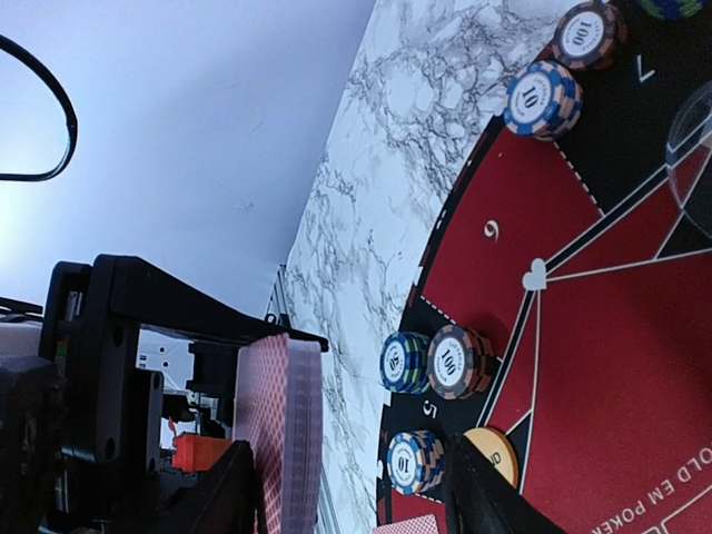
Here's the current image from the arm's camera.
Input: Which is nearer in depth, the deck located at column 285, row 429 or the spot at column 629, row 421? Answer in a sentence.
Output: The deck located at column 285, row 429 is nearer.
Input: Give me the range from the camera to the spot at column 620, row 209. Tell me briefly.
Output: Approximately 12.9 cm.
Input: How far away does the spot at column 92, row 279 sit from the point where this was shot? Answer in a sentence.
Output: I'd estimate 10.8 cm.
